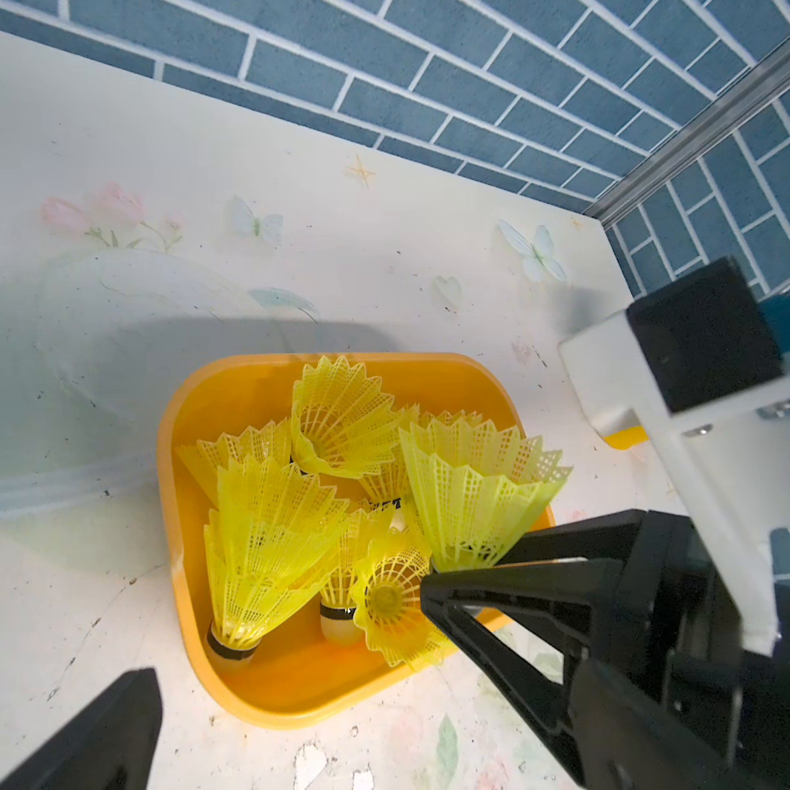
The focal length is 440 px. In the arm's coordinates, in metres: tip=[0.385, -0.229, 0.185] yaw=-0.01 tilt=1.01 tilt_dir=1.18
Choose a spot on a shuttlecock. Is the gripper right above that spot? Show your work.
Shuttlecock: pixel (486, 481)
Spot straight below the gripper: (204, 656)
Error right in the picture ≈ 0.072 m
Error up in the picture ≈ 0.060 m
Picture right, in the arm's axes = (cos(yaw), sin(yaw)) = (cos(-0.01), sin(-0.01)) = (1.000, -0.010)
Picture up, in the arm's axes = (-sin(yaw), cos(yaw)) = (0.010, 1.000)
Move = error right × picture right + error up × picture up = 0.072 × (1.000, -0.010) + 0.060 × (0.010, 1.000) = (0.073, 0.059) m
Goal = tip + move = (0.385, -0.229) + (0.073, 0.059) = (0.458, -0.170) m
Length of the move = √(0.073² + 0.059²) = 0.094 m
Lined up (within 0.02 m)? 0.094 ≥ 0.02, so no
